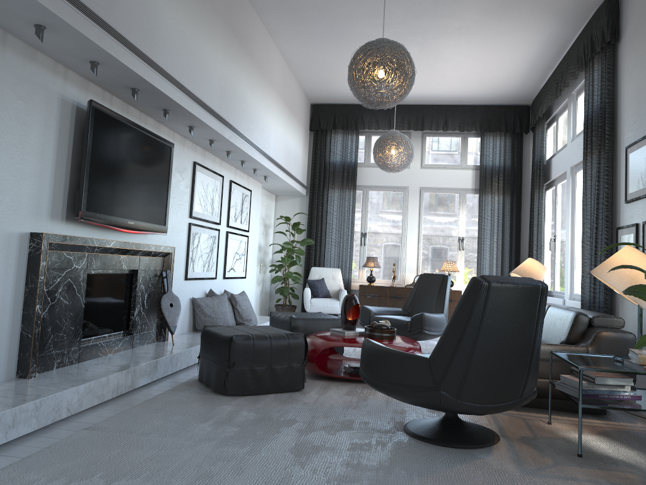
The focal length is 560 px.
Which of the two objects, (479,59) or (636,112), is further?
(479,59)

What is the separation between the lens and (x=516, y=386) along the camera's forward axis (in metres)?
2.56

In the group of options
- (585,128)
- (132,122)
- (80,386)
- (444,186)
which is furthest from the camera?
(444,186)

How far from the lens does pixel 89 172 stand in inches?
130

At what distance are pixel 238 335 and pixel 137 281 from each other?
110 cm

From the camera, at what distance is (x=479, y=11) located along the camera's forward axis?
530 centimetres

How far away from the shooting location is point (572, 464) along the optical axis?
2478 mm

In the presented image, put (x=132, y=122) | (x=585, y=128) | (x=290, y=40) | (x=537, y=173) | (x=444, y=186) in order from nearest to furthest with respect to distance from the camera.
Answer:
1. (x=132, y=122)
2. (x=585, y=128)
3. (x=290, y=40)
4. (x=537, y=173)
5. (x=444, y=186)

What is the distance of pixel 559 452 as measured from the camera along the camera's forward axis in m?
2.63

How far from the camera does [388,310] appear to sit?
5.90m

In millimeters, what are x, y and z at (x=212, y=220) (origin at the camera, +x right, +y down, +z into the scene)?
(-1113, 0, 5649)

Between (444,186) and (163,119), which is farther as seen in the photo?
(444,186)

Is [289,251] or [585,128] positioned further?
[289,251]

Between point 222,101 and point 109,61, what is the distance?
1.65 metres

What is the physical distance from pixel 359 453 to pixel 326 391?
1.23 metres

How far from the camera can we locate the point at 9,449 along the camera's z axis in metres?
2.30

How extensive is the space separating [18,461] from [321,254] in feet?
20.7

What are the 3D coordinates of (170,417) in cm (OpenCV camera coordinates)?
(-79, 102, 288)

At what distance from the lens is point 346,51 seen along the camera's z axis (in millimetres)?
6436

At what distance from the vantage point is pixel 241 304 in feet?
19.2

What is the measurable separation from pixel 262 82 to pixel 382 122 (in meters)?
2.84

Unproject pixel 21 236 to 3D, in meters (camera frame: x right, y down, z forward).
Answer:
(-1.58, 0.09, 2.93)

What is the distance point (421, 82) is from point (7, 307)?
580cm
